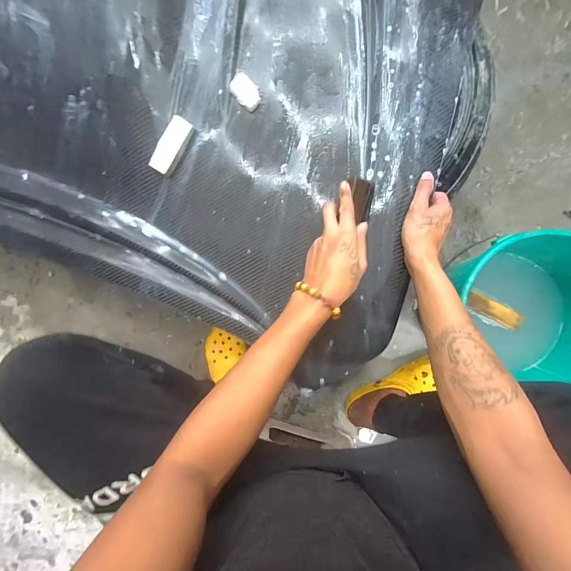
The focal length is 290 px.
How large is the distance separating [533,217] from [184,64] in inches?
31.83

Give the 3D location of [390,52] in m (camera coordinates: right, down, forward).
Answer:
(0.153, -0.338, 0.417)

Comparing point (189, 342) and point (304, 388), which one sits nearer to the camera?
point (304, 388)

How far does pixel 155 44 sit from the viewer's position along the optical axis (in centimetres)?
44.0

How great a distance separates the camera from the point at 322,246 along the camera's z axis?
378mm

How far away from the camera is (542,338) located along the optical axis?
0.58 metres

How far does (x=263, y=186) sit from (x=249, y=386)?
30.3cm

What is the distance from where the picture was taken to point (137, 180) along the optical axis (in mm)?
483

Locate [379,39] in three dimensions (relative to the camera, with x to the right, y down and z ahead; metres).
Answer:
(0.137, -0.357, 0.417)

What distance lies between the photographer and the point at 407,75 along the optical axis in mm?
417

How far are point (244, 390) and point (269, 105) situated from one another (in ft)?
1.35

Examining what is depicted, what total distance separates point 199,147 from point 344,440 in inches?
27.90

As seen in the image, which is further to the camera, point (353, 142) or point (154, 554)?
point (353, 142)

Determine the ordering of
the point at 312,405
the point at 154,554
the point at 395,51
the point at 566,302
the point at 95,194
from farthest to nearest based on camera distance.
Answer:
the point at 312,405 > the point at 566,302 > the point at 95,194 > the point at 395,51 > the point at 154,554

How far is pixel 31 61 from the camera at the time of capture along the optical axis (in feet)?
1.52

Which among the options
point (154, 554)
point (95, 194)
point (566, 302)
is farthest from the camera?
point (566, 302)

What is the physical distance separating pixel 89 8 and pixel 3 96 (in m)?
0.22

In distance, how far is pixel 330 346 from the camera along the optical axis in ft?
1.54

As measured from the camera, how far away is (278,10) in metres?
0.43

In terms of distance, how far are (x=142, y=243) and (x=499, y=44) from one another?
1.00 meters

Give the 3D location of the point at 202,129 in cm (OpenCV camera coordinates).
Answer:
(-13.3, -24.9, 45.8)

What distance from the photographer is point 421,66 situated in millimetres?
415

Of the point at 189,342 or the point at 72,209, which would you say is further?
the point at 189,342
